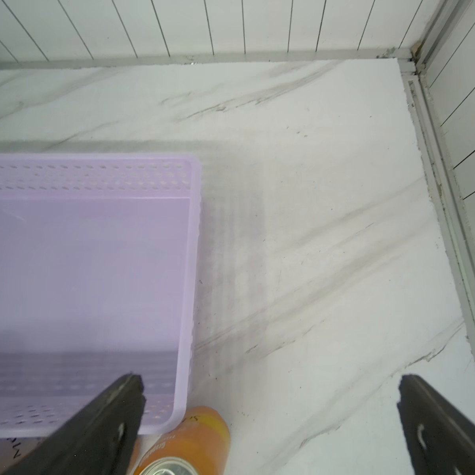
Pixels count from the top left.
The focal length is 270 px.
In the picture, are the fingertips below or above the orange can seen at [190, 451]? above
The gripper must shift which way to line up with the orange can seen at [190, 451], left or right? left
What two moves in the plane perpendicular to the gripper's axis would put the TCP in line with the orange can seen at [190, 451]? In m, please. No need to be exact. left: 0.06 meters, down: 0.13 meters
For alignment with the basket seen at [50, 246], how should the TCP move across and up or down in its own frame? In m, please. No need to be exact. left: 0.29 meters, down: 0.08 meters
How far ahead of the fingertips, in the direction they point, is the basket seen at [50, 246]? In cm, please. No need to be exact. 24 centimeters
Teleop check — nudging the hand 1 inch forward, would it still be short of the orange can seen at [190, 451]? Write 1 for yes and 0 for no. 1
